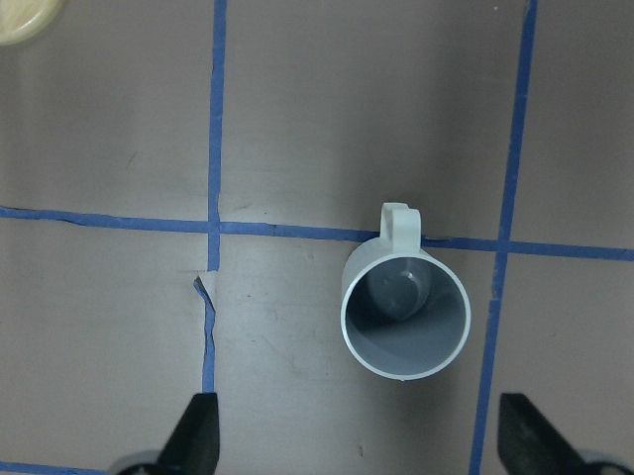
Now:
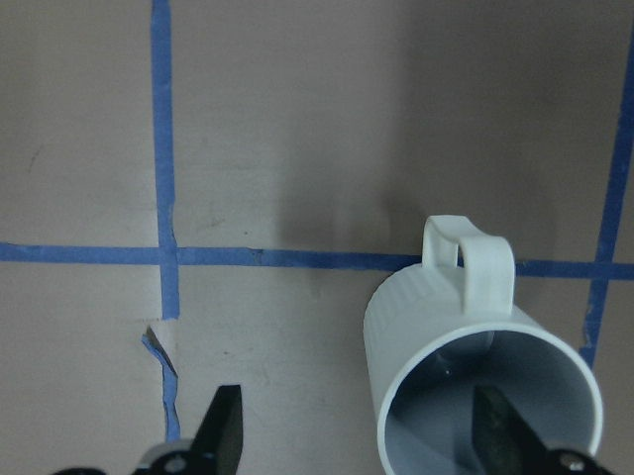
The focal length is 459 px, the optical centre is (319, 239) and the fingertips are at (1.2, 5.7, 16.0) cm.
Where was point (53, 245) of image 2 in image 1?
[139, 218]
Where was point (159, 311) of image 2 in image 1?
[206, 265]
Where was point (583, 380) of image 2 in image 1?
[460, 293]
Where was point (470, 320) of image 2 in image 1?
[393, 252]
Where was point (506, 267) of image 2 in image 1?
[416, 225]
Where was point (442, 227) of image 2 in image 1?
[387, 206]
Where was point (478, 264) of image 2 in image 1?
[399, 221]
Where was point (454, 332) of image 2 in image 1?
[383, 257]
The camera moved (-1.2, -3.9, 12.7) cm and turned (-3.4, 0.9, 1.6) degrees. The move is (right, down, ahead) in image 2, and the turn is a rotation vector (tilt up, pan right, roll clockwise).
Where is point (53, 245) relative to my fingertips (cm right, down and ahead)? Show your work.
Same point in image 1: (139, 218)
Lens distortion: small
Corrected for the turn = (139, 218) rotated by (3.4, -0.9, -1.6) degrees = (129, 196)
Shift in x = 129 - 53 = 76 px
Pixels from centre = 129 - 319 = -190 px
Depth = (focal length * move right - pixels from centre * move ahead) / shift = (459 * (-1.2) - (-190) * 12.7) / 76 = (-550.8 - (-2413)) / 76 = 1862.2 / 76 = 24.5 cm
Right of the camera = (x - centre x) * depth / focal length = (53 - 319) * 24.5 / 459 = -14.2 cm
Down from the camera = (y - centre y) * depth / focal length = (245 - 239) * 24.5 / 459 = 0.3 cm
From the fingertips = (right, down, depth) - fingertips = (-14.2, 0.3, 24.5) - (1.2, 5.7, 16.0) = (-15.4, -5.4, 8.5) cm
Would the fingertips close on that exact spot? no
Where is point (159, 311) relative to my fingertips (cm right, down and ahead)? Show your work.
Same point in image 1: (206, 265)
Lens distortion: small
Corrected for the turn = (206, 265) rotated by (3.4, -0.9, -1.6) degrees = (199, 241)
Shift in y = 241 - 311 = -70 px
Pixels from centre = 241 - 239 = 2 px
Depth = (focal length * move down - pixels from centre * move ahead) / shift = (459 * (-3.9) - 2 * 12.7) / (-70) = (-1790.1 - 25.4) / (-70) = -1815.5 / (-70) = 25.9 cm
Right of the camera = (x - centre x) * depth / focal length = (159 - 319) * 25.9 / 459 = -9.0 cm
Down from the camera = (y - centre y) * depth / focal length = (311 - 239) * 25.9 / 459 = 4.1 cm
From the fingertips = (right, down, depth) - fingertips = (-9.0, 4.1, 25.9) - (1.2, 5.7, 16.0) = (-10.2, -1.6, 9.9) cm
Would the fingertips close on that exact spot? no
